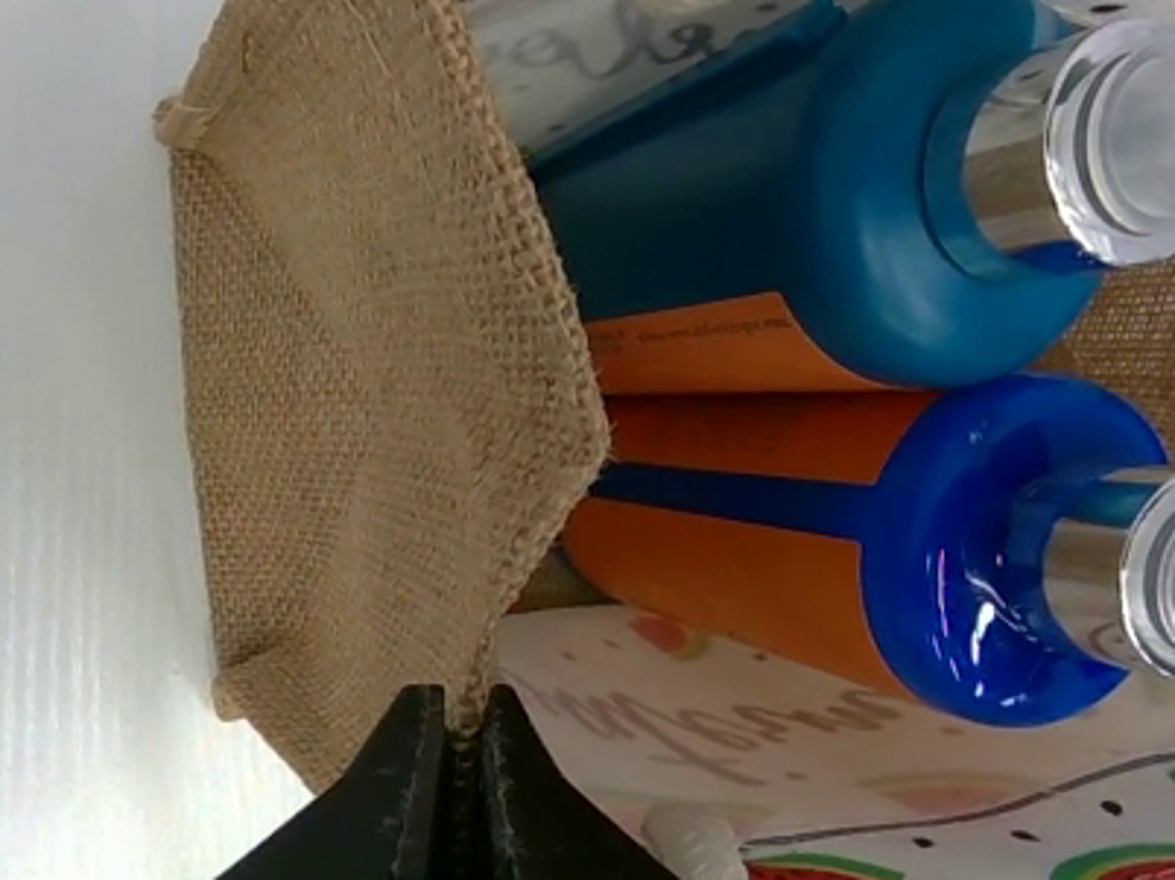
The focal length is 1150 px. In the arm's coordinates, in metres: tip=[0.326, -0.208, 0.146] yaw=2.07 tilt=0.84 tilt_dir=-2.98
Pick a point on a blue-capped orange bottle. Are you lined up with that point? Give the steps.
Blue-capped orange bottle: at (992, 551)
Where the gripper would land if lowered vertically: (364, 658)
Error right in the image ≈ 0.079 m
Error up in the image ≈ 0.020 m
Image right, in the arm's axes = (cos(yaw), sin(yaw)) = (cos(2.07), sin(2.07)) = (-0.479, 0.878)
Image up, in the arm's axes = (-sin(yaw), cos(yaw)) = (-0.878, -0.479)
Move = error right × image right + error up × image up = 0.079 × (-0.479, 0.878) + 0.020 × (-0.878, -0.479) = (-0.055, 0.060) m
Goal = tip + move = (0.326, -0.208) + (-0.055, 0.060) = (0.271, -0.148) m
Length of the move = √((-0.055)² + 0.060²) = 0.081 m
Lined up (within 0.02 m)? 0.081 ≥ 0.02, so no
